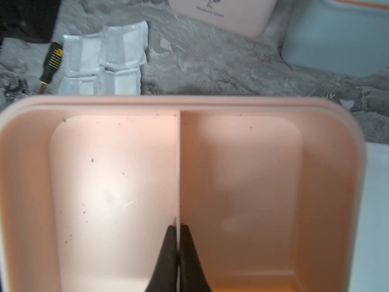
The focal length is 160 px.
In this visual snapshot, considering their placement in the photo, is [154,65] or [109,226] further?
[154,65]

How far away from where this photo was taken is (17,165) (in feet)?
0.26

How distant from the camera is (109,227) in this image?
10.9 cm

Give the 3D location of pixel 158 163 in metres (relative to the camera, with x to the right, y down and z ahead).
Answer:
(-0.024, 0.011, 0.107)

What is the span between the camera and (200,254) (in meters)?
0.12

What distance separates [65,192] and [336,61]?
0.39 meters

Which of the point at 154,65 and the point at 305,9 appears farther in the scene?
the point at 154,65

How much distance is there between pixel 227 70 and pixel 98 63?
0.28 m

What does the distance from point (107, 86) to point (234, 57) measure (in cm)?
27.5

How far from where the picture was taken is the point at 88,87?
13.63 inches

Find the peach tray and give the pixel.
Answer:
(117, 177)

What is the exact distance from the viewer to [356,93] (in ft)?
1.02

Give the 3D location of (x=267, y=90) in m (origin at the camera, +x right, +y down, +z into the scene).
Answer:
(0.137, -0.100, 0.322)

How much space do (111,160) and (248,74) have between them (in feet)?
1.02

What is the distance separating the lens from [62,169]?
0.320 ft

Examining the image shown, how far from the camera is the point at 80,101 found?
0.07 metres

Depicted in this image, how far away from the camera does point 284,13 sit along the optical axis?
338 millimetres

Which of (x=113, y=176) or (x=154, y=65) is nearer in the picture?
(x=113, y=176)
